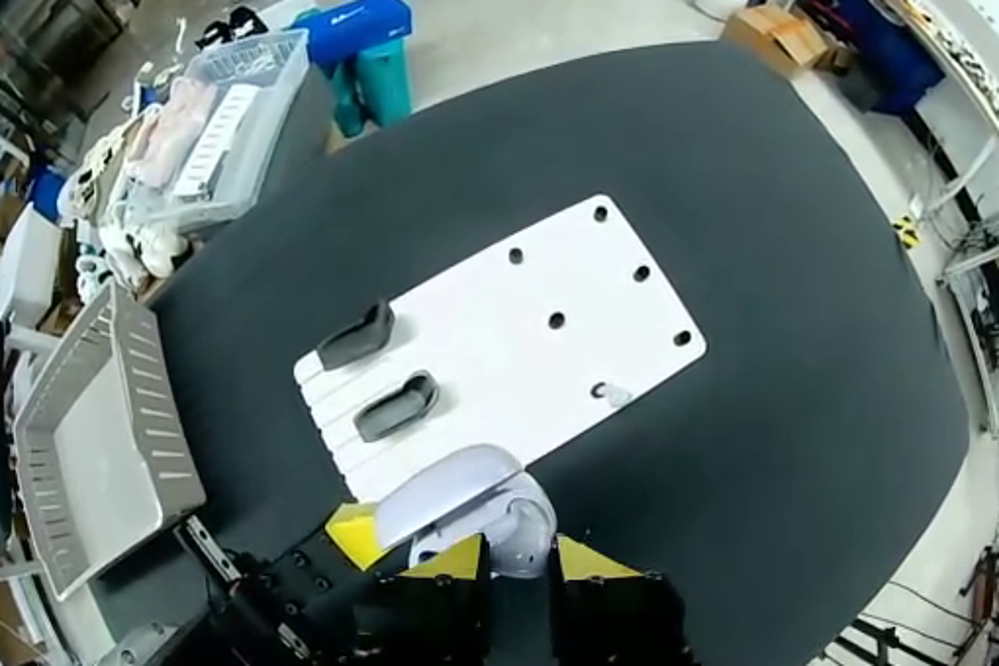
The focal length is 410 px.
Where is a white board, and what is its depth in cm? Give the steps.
Position in the image: (563, 310)
Edges: (444, 273), (549, 452)
Apparent span = √((549 − 444)² + (452 − 273)²) = 208 px
Physical span ≈ 15.8 cm
Distance = focal length × physical span ÷ apparent span = 410 × 15.8 ÷ 208 = 31.1 cm
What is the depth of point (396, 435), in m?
0.30
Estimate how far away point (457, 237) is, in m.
0.32
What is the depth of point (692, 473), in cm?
30.7
